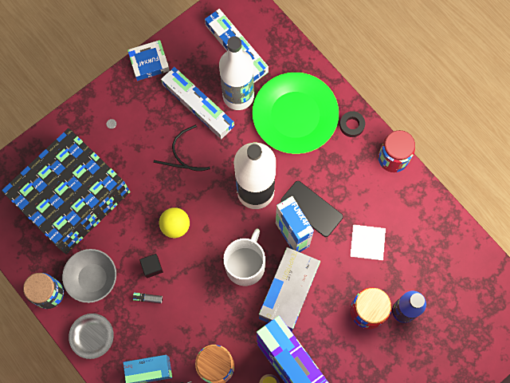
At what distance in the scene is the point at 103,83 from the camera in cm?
209.8

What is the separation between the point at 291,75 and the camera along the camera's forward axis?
2.08 meters

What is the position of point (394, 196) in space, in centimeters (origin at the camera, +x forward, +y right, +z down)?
(201.8, 32.9, 1.2)

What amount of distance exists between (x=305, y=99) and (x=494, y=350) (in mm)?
729

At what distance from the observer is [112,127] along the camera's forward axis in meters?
2.07

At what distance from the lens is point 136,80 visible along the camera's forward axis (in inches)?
82.67

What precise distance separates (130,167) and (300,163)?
0.41m

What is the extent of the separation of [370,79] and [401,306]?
4.053 feet

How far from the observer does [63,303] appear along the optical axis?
1960 millimetres

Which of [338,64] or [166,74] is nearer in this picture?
[166,74]

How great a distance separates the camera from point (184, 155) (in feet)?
6.72

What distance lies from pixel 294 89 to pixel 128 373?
0.77 metres

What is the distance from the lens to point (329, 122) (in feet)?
6.74

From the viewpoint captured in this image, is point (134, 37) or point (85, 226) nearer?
point (85, 226)

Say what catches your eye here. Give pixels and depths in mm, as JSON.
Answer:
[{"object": "box", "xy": [227, 30], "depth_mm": 2091}]

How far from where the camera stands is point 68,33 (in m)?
2.95

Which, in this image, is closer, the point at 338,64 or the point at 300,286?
the point at 300,286

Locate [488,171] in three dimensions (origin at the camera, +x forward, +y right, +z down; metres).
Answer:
(2.808, 0.763, -0.067)
